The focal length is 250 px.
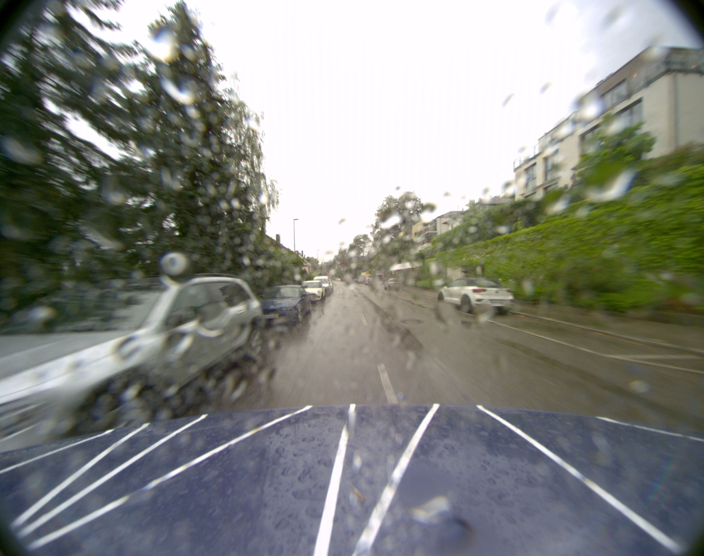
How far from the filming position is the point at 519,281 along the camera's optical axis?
611 inches

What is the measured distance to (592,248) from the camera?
35.4 ft

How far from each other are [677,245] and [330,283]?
66.4ft

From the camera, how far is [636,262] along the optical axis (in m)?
9.06

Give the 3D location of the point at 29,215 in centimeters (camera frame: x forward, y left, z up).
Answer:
(586, 767, 154)

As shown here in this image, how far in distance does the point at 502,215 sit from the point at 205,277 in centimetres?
1880

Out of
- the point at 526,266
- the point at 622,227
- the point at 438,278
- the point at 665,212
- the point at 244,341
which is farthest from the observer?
the point at 438,278

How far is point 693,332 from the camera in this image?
20.6 feet

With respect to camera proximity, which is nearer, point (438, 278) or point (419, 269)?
point (438, 278)

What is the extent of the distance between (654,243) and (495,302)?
5456 millimetres

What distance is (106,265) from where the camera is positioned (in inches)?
235

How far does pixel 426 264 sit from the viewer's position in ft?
112

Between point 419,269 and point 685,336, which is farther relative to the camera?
point 419,269

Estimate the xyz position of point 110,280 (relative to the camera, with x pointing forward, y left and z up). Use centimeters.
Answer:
(620, 607, 0)

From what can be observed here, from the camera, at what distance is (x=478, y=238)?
68.0 ft

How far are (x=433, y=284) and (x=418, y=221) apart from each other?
171 ft

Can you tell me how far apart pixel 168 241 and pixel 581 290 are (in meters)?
15.6

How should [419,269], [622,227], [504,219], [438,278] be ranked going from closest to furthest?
[622,227]
[504,219]
[438,278]
[419,269]

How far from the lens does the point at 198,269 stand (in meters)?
10.7

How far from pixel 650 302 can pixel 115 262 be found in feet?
47.9

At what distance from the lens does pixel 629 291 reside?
8.47 m

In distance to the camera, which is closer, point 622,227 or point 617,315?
point 617,315

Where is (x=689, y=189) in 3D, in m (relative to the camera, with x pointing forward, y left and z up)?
(7.71, -10.49, 2.86)
